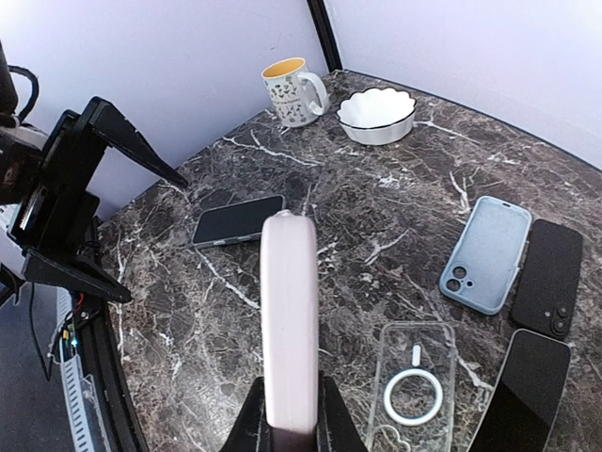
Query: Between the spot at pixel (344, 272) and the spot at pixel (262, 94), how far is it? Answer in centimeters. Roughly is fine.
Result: roughly 56 cm
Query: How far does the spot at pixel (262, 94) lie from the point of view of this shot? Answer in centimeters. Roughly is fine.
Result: roughly 76 cm
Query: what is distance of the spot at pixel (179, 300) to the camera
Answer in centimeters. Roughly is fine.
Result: roughly 42 cm
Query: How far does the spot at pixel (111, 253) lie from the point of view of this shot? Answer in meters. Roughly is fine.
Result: roughly 0.55 m
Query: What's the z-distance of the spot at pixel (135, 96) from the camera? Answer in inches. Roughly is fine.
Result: roughly 23 in
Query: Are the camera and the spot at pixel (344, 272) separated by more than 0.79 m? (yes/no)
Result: no
